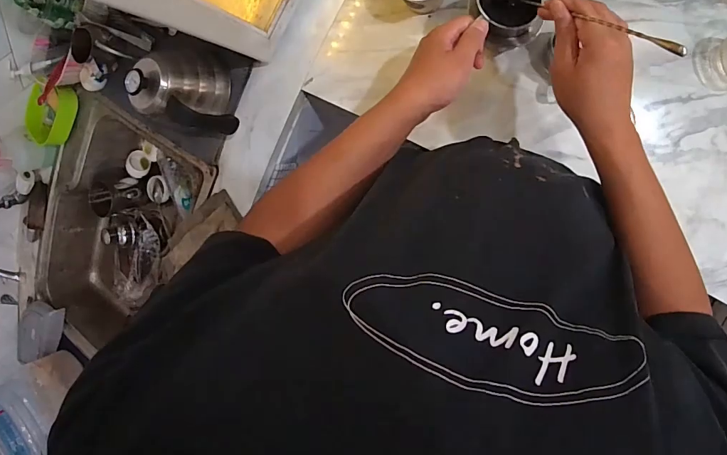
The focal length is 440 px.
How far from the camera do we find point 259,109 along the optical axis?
642mm

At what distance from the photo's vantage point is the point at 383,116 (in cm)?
42.7

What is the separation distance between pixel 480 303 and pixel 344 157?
0.806ft

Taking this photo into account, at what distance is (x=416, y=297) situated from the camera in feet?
0.71

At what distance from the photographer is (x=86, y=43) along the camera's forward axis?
594 mm

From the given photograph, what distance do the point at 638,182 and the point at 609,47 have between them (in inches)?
4.72

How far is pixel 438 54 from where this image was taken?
0.42 m

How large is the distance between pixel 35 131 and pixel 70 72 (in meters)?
0.17

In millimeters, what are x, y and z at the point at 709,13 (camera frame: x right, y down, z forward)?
(523, -318, 450)

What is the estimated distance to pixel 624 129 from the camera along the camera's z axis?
323mm

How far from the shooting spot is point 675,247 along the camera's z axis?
325 mm

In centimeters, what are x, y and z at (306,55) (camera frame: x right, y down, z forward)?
(-8.8, -25.0, 60.9)

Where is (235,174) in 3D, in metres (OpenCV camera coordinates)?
(-0.202, -0.079, 0.663)

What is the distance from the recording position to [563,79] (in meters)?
0.33

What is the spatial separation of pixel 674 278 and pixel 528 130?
310 millimetres

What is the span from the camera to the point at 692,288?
0.32 m
